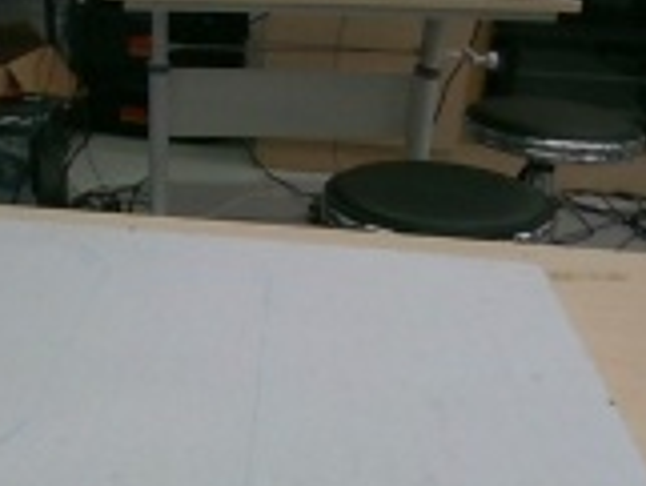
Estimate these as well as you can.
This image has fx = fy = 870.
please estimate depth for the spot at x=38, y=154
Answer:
roughly 1.73 m
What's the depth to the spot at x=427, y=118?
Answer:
roughly 1.93 m
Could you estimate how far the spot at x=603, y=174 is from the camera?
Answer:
roughly 2.65 m
